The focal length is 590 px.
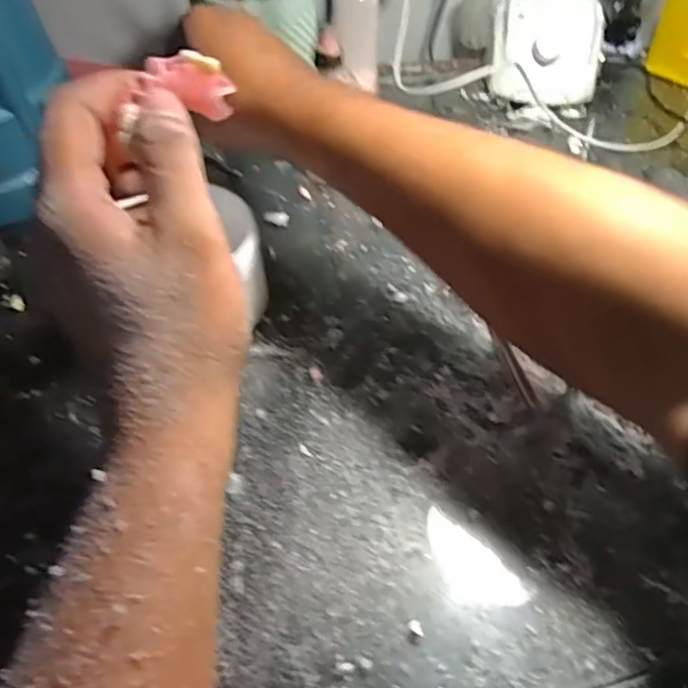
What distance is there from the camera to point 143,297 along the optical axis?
0.699ft

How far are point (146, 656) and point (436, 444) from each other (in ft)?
0.601

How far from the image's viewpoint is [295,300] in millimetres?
405

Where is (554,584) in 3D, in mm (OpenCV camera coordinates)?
(101, 116, 270)

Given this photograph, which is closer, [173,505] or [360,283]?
[173,505]

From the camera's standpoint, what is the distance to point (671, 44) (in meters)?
0.604

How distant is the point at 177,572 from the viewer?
202mm

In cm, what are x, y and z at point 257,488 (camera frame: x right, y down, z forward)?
(-4.4, 7.6, 31.2)

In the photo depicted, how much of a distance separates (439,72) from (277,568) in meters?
0.544

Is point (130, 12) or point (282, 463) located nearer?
point (282, 463)

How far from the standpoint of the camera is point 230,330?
0.227 m

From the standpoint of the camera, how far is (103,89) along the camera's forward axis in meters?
0.245

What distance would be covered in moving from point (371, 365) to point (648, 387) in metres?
0.179

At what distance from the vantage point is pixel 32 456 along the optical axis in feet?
1.088

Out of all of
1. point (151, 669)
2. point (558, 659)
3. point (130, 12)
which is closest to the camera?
point (151, 669)

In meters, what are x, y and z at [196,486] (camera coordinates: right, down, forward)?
(-0.051, 0.051, 0.214)

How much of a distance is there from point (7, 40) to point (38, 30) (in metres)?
0.038

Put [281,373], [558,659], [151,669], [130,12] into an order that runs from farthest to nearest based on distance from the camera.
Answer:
[130,12] > [281,373] > [558,659] > [151,669]

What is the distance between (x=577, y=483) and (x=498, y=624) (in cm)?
9.0

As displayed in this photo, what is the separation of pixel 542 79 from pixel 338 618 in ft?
1.683

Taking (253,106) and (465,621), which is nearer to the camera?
(465,621)

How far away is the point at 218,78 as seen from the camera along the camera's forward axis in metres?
0.261

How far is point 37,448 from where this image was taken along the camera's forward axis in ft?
1.099
